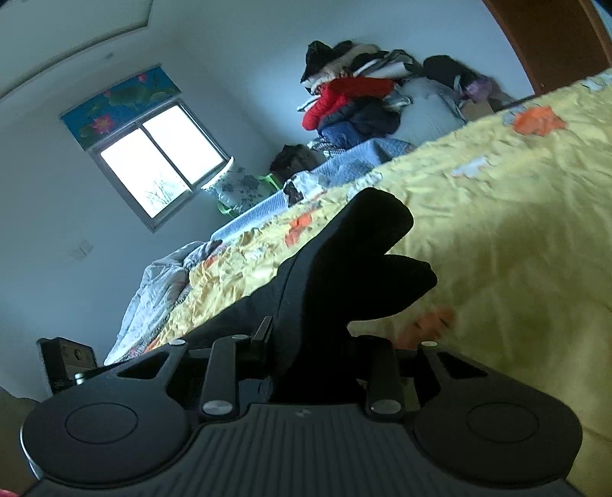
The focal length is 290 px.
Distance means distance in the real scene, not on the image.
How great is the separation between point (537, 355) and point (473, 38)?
2.278 metres

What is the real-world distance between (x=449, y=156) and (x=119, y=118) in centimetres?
279.9

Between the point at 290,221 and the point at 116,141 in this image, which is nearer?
the point at 290,221

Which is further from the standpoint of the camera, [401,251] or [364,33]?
[364,33]

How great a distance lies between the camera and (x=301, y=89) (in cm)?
240.2

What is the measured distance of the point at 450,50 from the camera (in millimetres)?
1539

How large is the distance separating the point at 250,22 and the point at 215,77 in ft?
2.747

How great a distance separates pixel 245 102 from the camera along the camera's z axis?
2.799 m

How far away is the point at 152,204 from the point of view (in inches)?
87.25

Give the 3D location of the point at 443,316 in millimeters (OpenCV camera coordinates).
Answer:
(113, 55, 212)

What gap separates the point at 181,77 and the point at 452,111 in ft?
8.788

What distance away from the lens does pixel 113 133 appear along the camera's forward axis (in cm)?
202.7

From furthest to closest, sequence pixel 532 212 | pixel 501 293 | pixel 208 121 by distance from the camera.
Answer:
pixel 208 121
pixel 532 212
pixel 501 293

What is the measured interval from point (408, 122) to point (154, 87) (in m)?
2.468

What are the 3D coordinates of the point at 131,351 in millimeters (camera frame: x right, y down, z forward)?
(-730, 425, 985)

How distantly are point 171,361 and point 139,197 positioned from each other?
2.548 metres

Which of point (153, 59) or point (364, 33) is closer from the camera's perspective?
point (364, 33)

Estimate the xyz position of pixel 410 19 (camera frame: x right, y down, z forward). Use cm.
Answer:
(77.7, -170.9, 152.2)

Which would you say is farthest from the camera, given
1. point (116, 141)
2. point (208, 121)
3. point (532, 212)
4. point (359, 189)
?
point (208, 121)

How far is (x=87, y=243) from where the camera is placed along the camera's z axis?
5.911ft

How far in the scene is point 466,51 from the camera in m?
1.475

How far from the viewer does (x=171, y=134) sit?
241.8 cm

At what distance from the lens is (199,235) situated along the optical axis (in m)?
2.382
